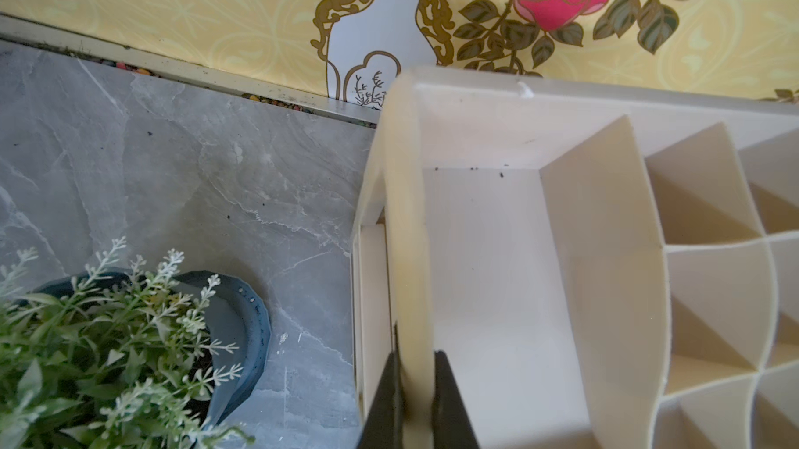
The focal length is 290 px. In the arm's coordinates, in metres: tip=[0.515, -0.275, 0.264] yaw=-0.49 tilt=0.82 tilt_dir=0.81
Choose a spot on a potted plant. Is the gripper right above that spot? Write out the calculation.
Potted plant: pixel (109, 381)
Spot straight below the gripper: (411, 368)
Offset right in the image ≈ -0.132 m
Offset up in the image ≈ -0.016 m
Image right, in the arm's axes = (cos(yaw), sin(yaw)) = (cos(-0.49), sin(-0.49)) = (0.882, -0.471)
Image up, in the arm's axes = (-sin(yaw), cos(yaw)) = (0.471, 0.882)
Move = offset right × image right + offset up × image up = -0.132 × (0.882, -0.471) + (-0.016) × (0.471, 0.882) = (-0.124, 0.048) m
Goal = tip + move = (0.515, -0.275) + (-0.124, 0.048) = (0.391, -0.227) m
Distance to move = √((-0.124)² + 0.048²) = 0.133 m
Lined up (within 0.02 m)? 0.133 ≥ 0.02, so no
